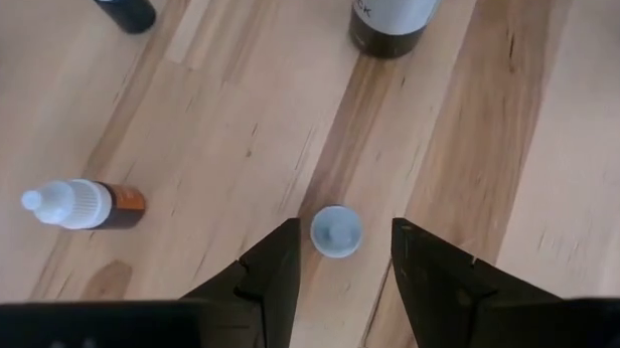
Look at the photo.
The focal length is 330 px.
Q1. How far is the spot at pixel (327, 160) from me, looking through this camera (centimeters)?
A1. Approximately 14.7 centimeters.

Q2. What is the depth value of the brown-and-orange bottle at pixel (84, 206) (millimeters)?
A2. Approximately 114 millimeters.

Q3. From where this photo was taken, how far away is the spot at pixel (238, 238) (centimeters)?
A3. Approximately 14.3 centimeters.

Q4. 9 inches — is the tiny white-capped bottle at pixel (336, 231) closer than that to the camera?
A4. Yes.

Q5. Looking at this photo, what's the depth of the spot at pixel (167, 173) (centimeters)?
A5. Approximately 14.9 centimeters.

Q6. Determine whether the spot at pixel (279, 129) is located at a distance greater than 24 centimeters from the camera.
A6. No.

